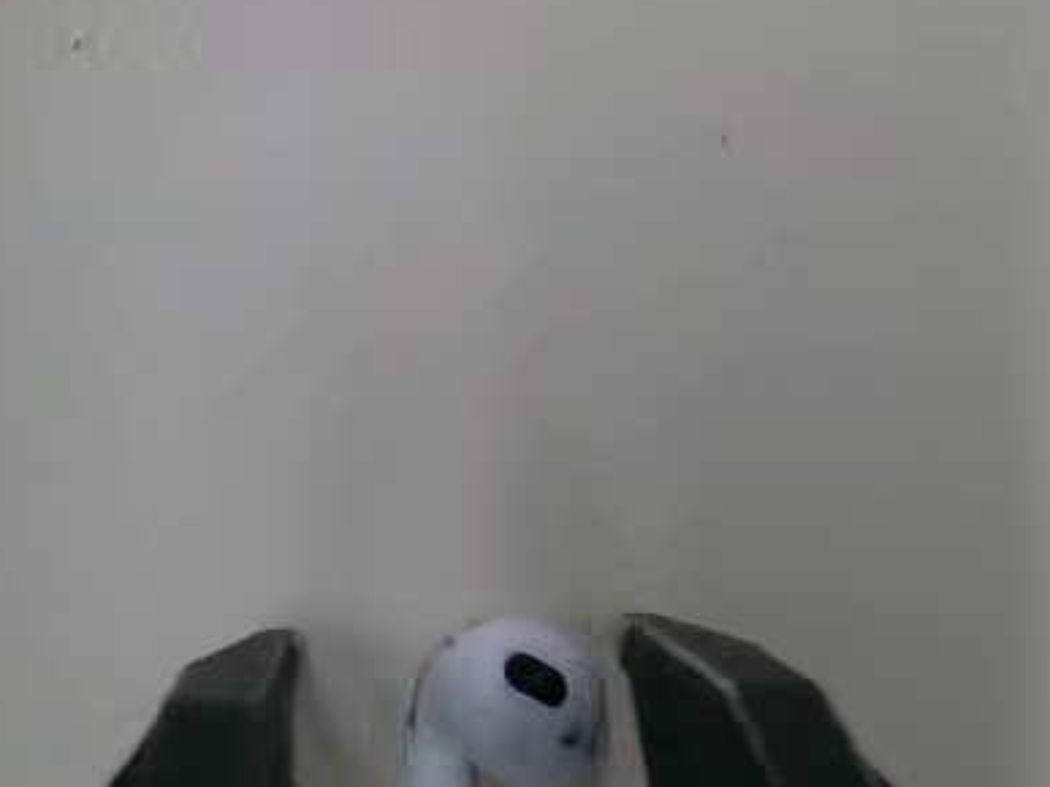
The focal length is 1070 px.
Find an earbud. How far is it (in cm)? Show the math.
Position in the image: (511, 696)
Edges: (402, 777), (587, 777)
Size in pixels = 587 - 402 = 185 px
True size ≈ 1.7 cm
Depth = focal length · true size / size in pixels = 1070 · 1.7 / 185 = 9.8 cm
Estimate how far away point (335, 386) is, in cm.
10.3
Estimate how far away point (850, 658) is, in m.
0.101
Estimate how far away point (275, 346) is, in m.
0.103
